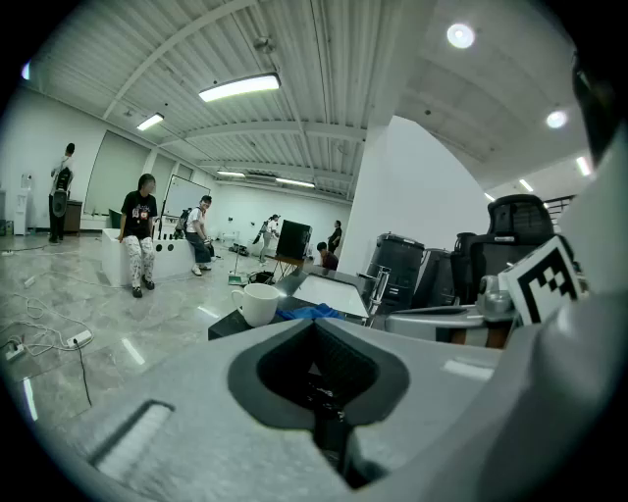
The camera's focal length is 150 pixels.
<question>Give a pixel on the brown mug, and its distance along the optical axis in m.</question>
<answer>There isn't a brown mug in this view.</answer>
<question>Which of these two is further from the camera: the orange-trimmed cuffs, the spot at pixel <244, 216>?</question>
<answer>I can't spot any orange-trimmed cuffs.</answer>
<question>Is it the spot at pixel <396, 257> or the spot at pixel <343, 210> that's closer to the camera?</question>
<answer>Of the spot at pixel <396, 257> and the spot at pixel <343, 210>, the shallower in depth is the spot at pixel <396, 257>.</answer>
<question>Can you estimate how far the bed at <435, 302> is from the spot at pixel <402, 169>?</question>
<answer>I can't spot any bed.</answer>
